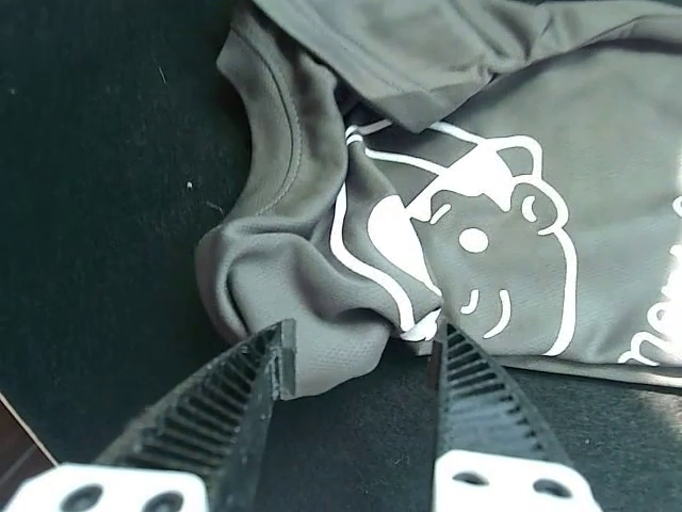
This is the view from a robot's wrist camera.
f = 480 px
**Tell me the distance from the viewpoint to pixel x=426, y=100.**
17.7 centimetres

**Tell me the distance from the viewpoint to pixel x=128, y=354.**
21.4 centimetres

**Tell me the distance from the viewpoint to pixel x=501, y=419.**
9.1 centimetres

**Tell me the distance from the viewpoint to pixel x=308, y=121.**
17.6 centimetres

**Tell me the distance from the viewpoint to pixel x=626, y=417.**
17.6 centimetres

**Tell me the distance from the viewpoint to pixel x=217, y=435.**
8.7 centimetres

